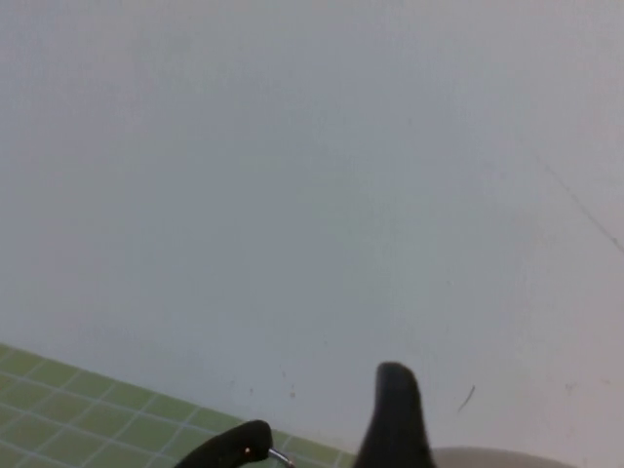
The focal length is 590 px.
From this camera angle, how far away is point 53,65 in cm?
46.8

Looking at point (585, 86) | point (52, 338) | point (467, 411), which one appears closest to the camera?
point (585, 86)

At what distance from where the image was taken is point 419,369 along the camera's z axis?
444mm

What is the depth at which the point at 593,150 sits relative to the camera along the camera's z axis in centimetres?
33.4

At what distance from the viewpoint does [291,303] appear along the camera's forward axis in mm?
472

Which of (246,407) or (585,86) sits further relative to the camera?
(246,407)

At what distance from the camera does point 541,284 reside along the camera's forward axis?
37.6 centimetres

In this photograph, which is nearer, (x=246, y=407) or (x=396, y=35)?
(x=396, y=35)

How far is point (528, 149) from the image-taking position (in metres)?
0.35

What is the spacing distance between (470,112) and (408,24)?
6.3cm

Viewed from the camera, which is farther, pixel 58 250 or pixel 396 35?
pixel 58 250

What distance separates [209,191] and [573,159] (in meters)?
0.26

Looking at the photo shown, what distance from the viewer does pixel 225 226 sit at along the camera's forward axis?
46.5cm

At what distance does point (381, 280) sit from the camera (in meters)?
0.42

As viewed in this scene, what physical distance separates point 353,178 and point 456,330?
0.13 metres

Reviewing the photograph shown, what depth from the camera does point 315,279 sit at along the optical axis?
1.483 feet

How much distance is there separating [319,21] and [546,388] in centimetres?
28.4

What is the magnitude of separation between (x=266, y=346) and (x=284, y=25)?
25.7cm

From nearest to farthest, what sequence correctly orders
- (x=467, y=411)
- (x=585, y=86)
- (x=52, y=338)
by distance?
(x=585, y=86) < (x=467, y=411) < (x=52, y=338)

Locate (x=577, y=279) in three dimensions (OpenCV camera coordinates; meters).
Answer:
(0.164, 0.020, 0.365)

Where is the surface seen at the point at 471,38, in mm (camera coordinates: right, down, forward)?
(91, -118, 338)

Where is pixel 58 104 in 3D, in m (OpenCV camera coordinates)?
(-0.203, -0.114, 0.481)

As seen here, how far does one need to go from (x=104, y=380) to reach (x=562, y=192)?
42.8 centimetres
